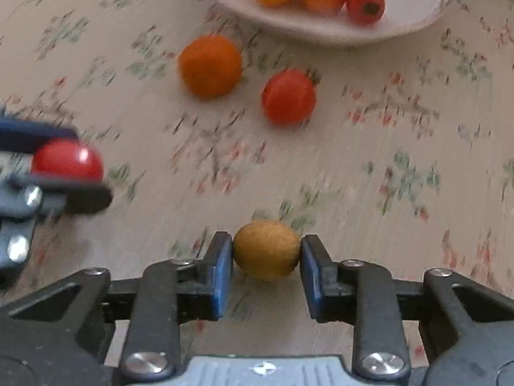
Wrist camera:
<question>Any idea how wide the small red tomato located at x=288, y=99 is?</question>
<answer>About 28mm.</answer>
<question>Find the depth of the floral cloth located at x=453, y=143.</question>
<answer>About 211mm.</answer>
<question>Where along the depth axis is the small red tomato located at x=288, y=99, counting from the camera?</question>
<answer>About 205mm.</answer>
